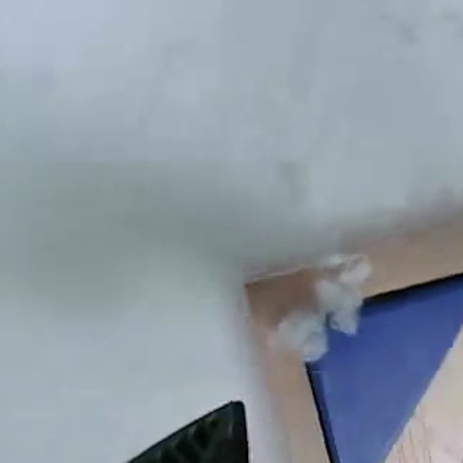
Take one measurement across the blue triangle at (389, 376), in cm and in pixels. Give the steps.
Real size: about 2.8 cm
Edges: (329, 340), (423, 396)
Size in pixels = sqrt((423 - 329)^2 + (396 - 340)^2) = 109 px
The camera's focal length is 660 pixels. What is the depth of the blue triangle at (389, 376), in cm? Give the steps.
Depth = focal length * real size / size in pixels = 660 * 2.8 / 109 = 17.0 cm
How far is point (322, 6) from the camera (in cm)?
14.7
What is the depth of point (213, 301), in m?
0.15
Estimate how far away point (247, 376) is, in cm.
15.7
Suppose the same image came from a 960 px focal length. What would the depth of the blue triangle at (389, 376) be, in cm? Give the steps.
Depth = focal length * real size / size in pixels = 960 * 2.8 / 109 = 24.7 cm
